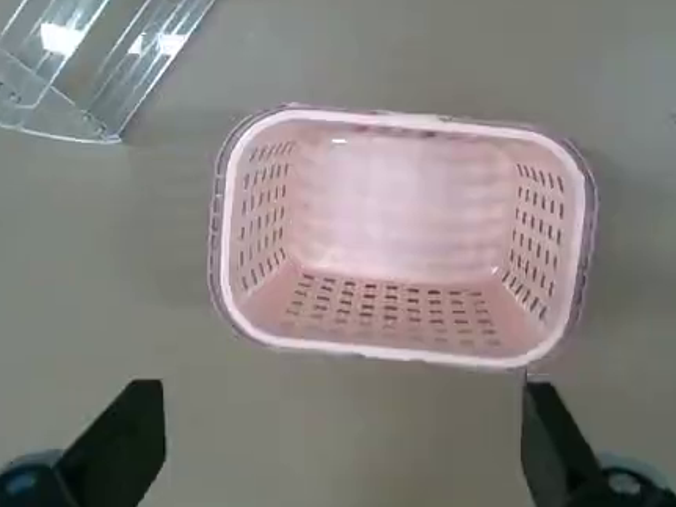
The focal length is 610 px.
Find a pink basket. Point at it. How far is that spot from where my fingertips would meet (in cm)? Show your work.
Where the fingertips would meet: at (346, 391), depth: about 15.6 cm
Pink basket: at (374, 233), depth: about 65.2 cm
Ahead = object depth - fingertip depth = 65.2 - 15.6 = 49.6 cm
Right of the fingertips: about 0.3 cm
Down from the fingertips: about -0.9 cm
Distance = sqrt(ahead^2 + right^2 + down^2) = sqrt(49.6^2 + 0.3^2 + (-0.9)^2) = 49.6 cm
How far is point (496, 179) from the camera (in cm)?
63.8
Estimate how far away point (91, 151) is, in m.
0.65
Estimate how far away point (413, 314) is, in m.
0.58
